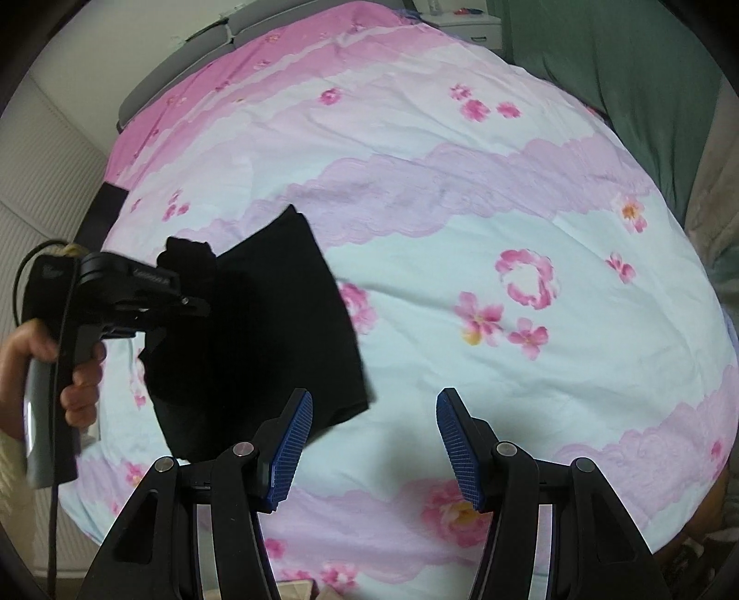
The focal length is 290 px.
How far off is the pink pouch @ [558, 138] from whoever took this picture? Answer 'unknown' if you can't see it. unknown
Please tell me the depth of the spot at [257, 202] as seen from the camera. 0.381 metres
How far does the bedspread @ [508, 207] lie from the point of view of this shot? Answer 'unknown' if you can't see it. 0.288 metres
